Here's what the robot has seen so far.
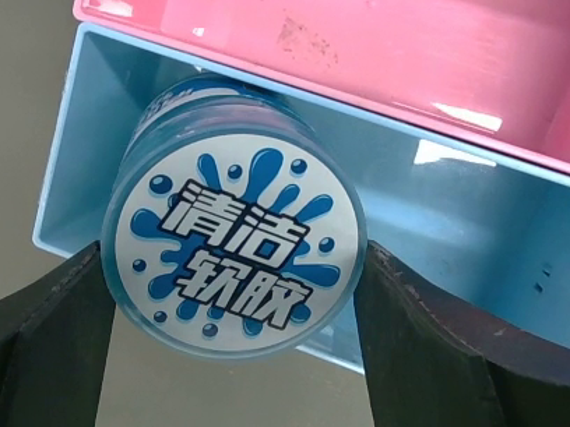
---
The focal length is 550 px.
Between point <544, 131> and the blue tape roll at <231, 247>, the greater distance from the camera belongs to point <544, 131>.
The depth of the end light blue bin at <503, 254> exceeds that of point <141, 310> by 3.8 inches.
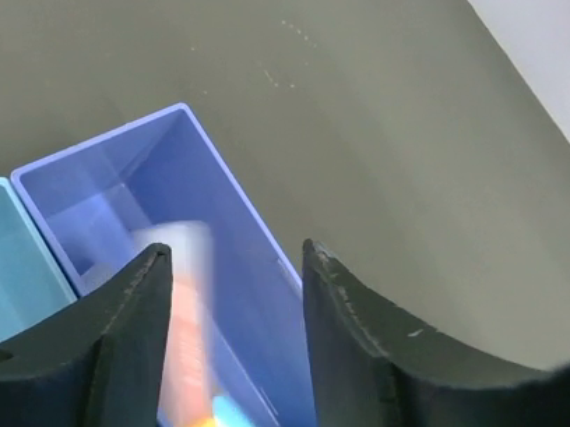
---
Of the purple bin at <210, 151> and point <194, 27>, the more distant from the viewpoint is point <194, 27>.
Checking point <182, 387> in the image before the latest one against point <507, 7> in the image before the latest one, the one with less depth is point <507, 7> in the image before the latest one.
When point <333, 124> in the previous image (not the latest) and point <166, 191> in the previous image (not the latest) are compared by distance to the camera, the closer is point <166, 191> in the previous image (not the latest).
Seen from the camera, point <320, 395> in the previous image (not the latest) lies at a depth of 9.8 inches.
